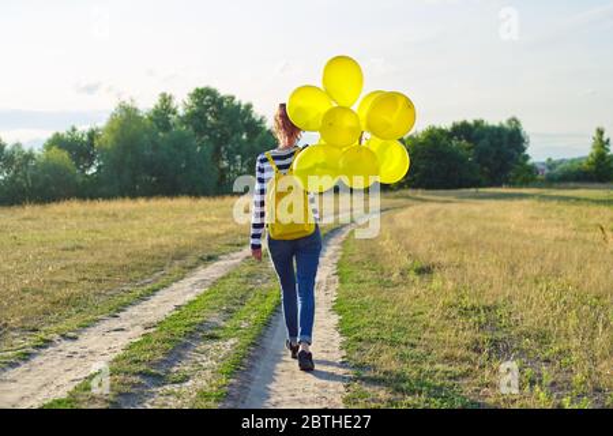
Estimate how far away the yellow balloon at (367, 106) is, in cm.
623.0
